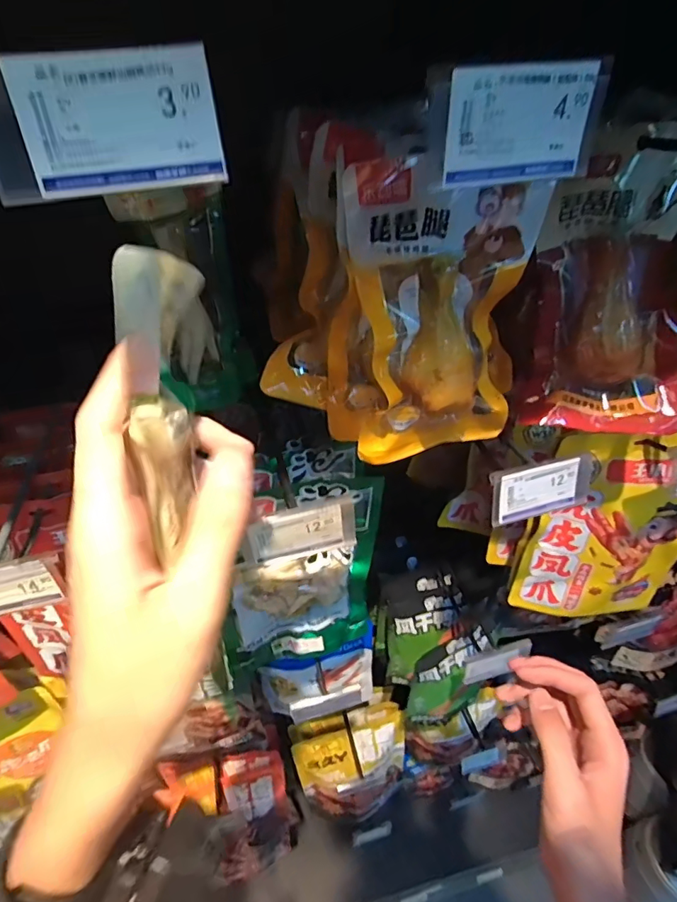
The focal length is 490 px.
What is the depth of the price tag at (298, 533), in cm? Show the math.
Edges: (243, 541), (355, 520)
Real size ≈ 8.0 cm
Size in the image = √((355 - 243)² + (541 - 520)²) = 114 px
Depth = focal length × real size / size in the image = 490 × 8.0 / 114 = 34.4 cm
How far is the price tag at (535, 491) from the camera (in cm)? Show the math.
Edges: (492, 501), (591, 479)
Real size ≈ 7.7 cm
Size in the image = √((591 - 492)² + (501 - 479)²) = 101 px
Depth = focal length × real size / size in the image = 490 × 7.7 / 101 = 37.4 cm
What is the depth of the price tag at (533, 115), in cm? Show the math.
Edges: (448, 107), (599, 107)
Real size ≈ 6.3 cm
Size in the image = 599 - 448 = 151 px
Depth = focal length × real size / size in the image = 490 × 6.3 / 151 = 20.4 cm
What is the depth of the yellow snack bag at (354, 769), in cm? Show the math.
Edges: (358, 709), (358, 821)
Real size ≈ 20.8 cm
Size in the image = 821 - 709 = 112 px
Depth = focal length × real size / size in the image = 490 × 20.8 / 112 = 91.0 cm
